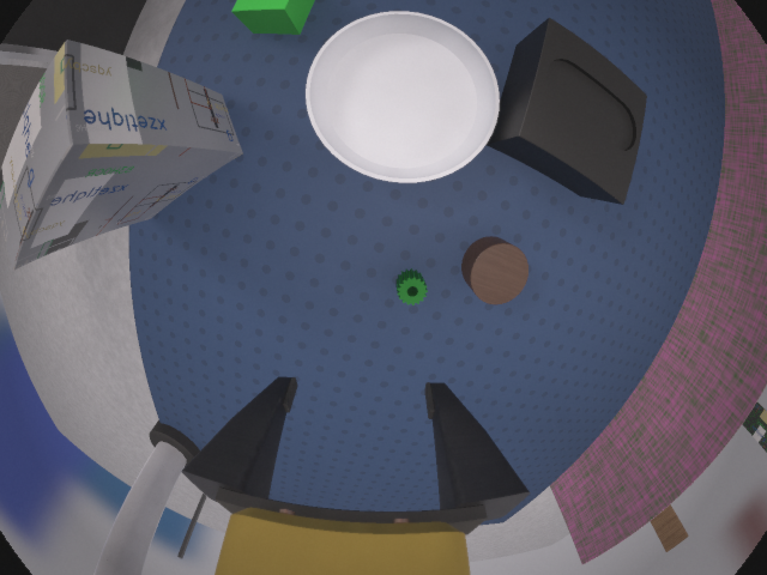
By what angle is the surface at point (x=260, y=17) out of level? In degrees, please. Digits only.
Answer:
90
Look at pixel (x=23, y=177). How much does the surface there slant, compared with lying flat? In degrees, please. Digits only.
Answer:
0
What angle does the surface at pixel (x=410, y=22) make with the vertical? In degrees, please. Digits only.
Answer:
22
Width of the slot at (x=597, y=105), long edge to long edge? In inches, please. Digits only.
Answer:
1.4
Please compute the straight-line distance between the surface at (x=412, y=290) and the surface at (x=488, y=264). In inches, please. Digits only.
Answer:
2.3
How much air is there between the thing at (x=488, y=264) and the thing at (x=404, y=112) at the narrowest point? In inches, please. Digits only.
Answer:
2.1
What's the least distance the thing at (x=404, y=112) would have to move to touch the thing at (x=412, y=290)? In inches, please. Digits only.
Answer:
2.5
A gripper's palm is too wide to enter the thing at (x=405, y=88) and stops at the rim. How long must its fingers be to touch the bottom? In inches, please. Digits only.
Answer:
0.7
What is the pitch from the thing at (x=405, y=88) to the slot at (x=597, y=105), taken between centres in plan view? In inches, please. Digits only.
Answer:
4.7
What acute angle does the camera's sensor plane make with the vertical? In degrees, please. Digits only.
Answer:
69
